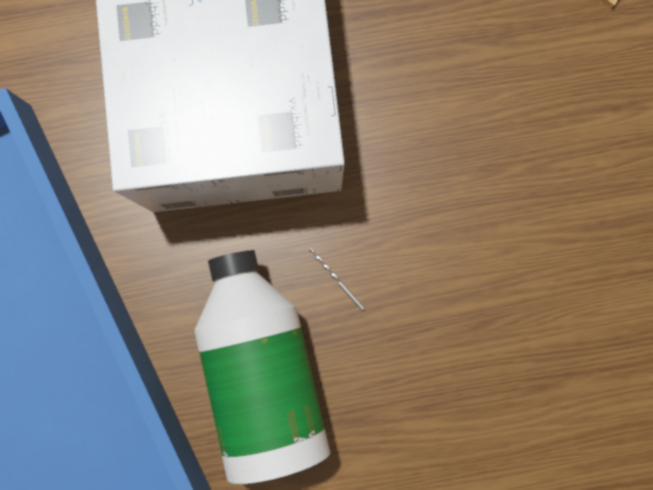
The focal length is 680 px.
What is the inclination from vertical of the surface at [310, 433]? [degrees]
40 deg
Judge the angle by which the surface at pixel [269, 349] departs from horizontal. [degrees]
24 deg
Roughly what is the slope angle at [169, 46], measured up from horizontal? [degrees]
0 deg
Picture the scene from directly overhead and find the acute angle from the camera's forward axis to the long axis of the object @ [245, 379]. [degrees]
14 deg
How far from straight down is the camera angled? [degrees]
5 deg
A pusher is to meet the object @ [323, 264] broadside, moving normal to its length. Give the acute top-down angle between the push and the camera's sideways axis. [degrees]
42 deg
